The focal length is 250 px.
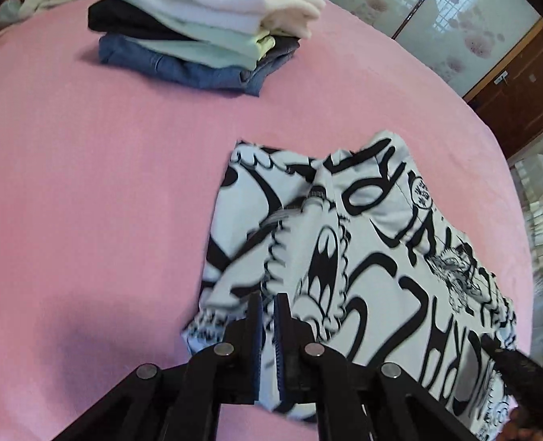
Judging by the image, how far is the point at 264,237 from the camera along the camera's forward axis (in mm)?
191

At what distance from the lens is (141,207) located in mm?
210

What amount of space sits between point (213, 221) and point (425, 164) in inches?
17.24

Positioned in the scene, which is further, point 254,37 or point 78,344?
point 254,37

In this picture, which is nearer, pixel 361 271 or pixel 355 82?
pixel 361 271

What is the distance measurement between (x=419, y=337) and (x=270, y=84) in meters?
0.41

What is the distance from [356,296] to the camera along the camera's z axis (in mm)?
219

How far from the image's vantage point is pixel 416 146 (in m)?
0.45

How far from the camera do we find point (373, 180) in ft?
0.88

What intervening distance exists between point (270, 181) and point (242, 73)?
17.1 centimetres

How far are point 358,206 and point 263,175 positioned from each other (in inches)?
4.26

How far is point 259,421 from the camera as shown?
0.16 metres

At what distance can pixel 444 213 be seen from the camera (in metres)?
0.38

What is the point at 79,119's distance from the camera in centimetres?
22.7

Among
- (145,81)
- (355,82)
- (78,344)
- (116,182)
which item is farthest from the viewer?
(355,82)

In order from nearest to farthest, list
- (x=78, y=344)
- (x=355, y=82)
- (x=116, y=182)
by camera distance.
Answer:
(x=78, y=344) → (x=116, y=182) → (x=355, y=82)

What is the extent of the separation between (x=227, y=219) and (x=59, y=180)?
7.60 inches

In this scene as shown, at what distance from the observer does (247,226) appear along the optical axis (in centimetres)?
22.7

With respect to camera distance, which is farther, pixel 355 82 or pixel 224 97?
pixel 355 82

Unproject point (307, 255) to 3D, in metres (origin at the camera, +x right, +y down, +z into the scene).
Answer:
(0.029, 0.028, 0.195)

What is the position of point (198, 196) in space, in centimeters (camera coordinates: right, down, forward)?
(-7.1, -2.4, 23.5)

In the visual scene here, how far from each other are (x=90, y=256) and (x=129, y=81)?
0.26m

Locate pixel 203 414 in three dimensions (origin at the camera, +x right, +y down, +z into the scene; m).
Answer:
(-0.015, 0.044, 0.042)
